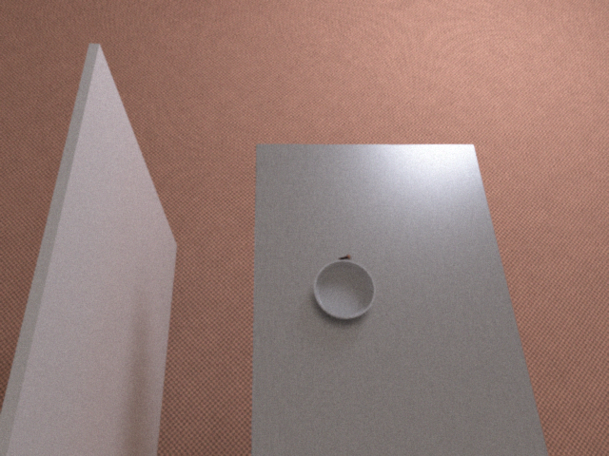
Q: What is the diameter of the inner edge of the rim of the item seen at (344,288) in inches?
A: 5.0
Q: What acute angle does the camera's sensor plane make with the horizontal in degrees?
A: 29
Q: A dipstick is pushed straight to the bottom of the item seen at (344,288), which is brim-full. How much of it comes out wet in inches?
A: 1.1
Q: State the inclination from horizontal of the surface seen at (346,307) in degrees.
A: 0
